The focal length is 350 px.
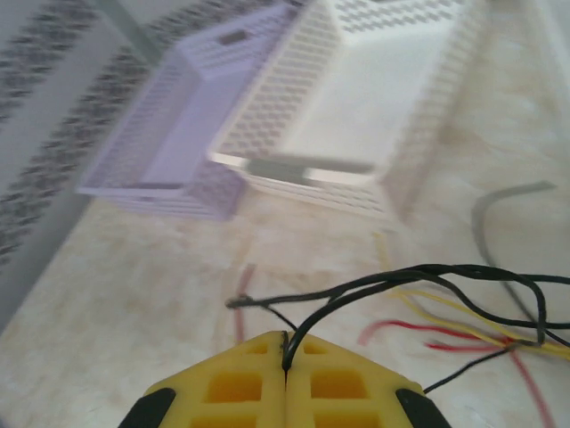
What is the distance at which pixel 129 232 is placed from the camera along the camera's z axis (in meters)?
0.54

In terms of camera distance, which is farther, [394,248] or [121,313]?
[121,313]

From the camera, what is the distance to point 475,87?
0.36 m

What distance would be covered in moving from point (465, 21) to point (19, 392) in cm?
68.2

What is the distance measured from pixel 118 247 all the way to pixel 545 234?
0.52m

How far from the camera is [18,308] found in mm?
631

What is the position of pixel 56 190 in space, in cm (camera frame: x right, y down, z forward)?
(-43.7, -5.2, 66.4)

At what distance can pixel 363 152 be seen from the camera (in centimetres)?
38.5

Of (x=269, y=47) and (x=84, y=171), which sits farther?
(x=84, y=171)

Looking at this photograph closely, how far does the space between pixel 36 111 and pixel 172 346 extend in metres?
0.53

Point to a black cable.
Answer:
(419,271)

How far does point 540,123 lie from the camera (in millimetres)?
307

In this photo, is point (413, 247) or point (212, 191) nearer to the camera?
point (413, 247)

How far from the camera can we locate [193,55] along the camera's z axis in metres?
0.65

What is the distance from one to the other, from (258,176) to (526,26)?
1.074ft

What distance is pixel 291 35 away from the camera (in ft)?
1.44

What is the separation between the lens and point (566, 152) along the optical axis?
0.28 meters

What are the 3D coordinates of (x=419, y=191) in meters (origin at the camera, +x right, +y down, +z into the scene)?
(0.126, -0.025, 0.330)
